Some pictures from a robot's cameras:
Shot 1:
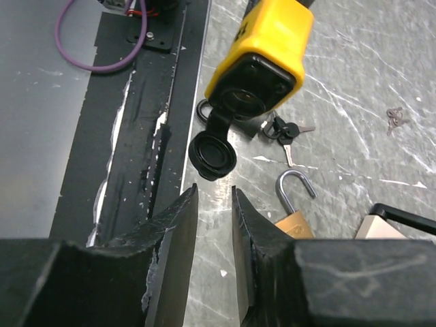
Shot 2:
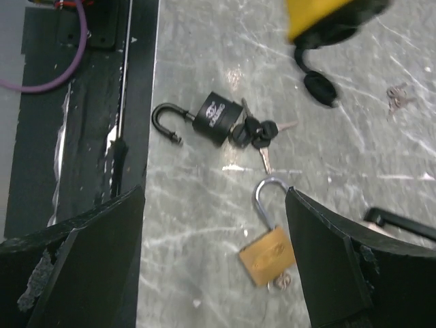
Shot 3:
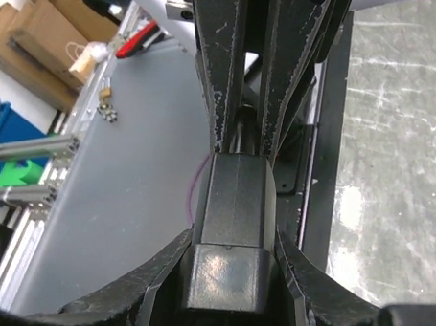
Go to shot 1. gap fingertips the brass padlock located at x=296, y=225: 11 in.
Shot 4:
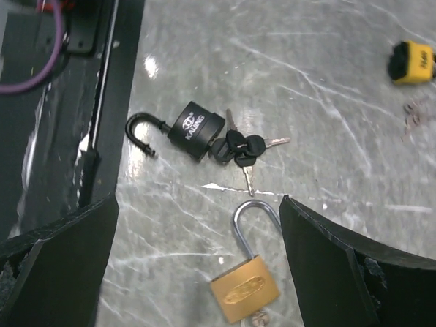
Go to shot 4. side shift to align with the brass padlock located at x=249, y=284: Right 2 in.
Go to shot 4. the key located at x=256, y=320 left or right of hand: Right.
